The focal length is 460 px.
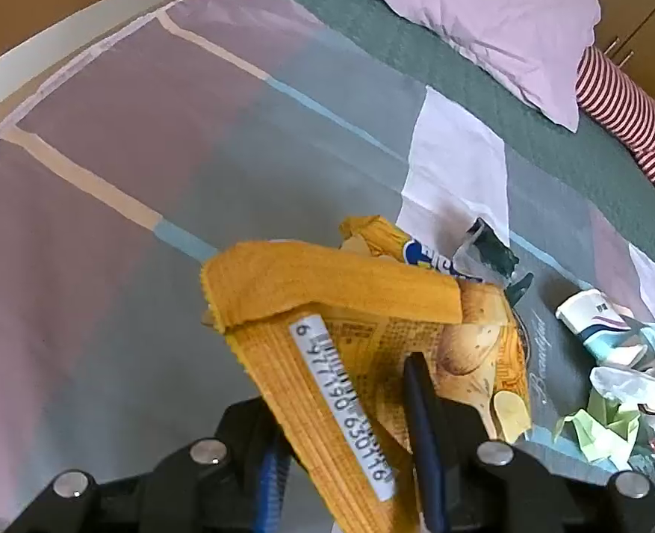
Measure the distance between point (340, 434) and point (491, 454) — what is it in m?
0.029

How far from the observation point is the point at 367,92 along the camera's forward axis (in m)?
0.461

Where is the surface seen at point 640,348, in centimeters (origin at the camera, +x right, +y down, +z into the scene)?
(28.3, 7.7, 34.3)

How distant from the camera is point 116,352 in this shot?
213 mm

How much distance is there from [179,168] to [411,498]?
10.32 inches

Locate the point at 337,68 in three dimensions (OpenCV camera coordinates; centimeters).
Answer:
(1.0, -21.2, 46.1)

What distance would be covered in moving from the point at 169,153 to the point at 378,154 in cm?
19.0

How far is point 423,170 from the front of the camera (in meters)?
0.426

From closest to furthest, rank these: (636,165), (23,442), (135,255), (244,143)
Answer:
1. (23,442)
2. (135,255)
3. (244,143)
4. (636,165)

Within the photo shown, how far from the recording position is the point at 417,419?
0.088 metres

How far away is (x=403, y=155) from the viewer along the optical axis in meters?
0.423

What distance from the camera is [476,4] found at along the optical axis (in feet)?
2.137

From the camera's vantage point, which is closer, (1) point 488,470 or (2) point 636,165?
(1) point 488,470

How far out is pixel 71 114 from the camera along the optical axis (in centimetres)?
27.3

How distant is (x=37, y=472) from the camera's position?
16.2 centimetres

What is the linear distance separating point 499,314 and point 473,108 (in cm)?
51.4

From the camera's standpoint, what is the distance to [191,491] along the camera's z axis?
2.66 inches

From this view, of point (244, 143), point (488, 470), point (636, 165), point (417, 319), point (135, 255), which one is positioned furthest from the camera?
point (636, 165)

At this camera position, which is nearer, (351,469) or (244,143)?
(351,469)

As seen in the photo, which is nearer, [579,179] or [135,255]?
[135,255]

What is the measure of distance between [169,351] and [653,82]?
1.531 meters

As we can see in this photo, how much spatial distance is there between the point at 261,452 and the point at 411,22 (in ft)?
2.447

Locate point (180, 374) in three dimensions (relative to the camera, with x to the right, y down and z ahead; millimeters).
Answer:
(-76, 56, 224)
